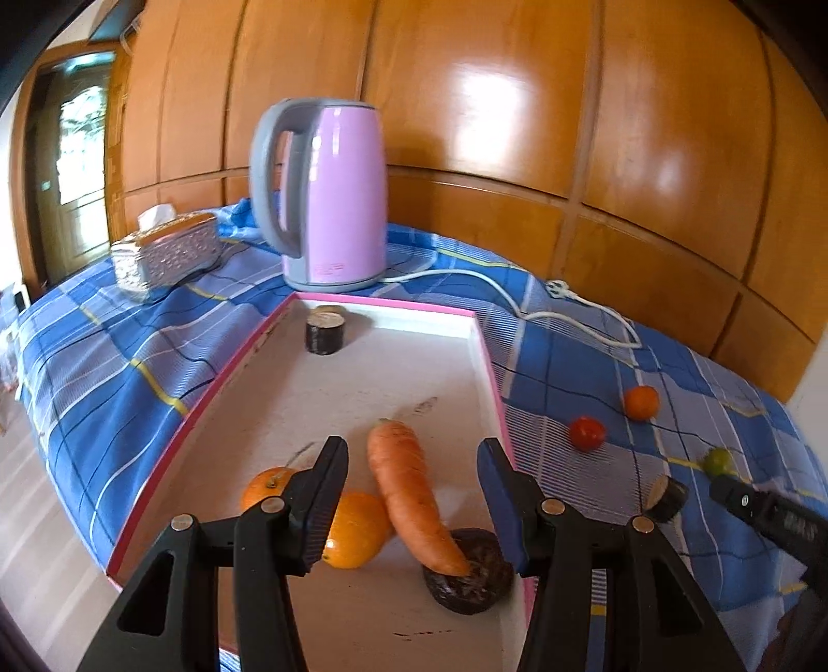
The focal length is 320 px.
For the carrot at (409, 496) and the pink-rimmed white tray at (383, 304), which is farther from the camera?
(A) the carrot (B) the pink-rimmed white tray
(B)
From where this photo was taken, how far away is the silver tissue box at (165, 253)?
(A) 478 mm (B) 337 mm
(B)
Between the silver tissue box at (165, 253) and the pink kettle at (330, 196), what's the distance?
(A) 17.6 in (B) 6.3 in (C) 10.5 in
(C)
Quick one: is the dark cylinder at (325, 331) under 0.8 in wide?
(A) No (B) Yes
(A)
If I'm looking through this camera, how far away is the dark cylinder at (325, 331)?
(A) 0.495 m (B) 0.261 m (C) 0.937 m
(B)
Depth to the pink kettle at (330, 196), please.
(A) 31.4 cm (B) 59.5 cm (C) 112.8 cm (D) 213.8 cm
(A)
